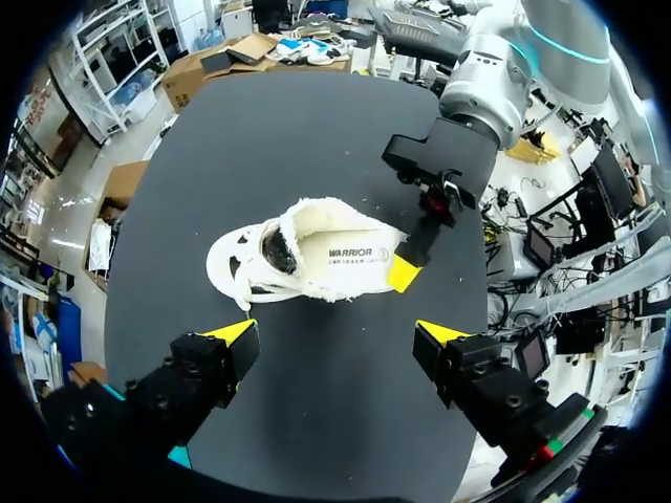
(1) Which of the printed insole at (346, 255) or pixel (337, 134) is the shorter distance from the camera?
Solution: the printed insole at (346, 255)
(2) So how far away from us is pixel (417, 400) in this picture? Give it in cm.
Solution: 23.6 centimetres
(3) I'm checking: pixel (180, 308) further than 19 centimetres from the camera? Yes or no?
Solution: yes
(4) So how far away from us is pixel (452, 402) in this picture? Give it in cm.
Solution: 5.5 centimetres
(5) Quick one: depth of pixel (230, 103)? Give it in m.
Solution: 0.405 metres
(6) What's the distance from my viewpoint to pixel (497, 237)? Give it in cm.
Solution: 90.8 centimetres
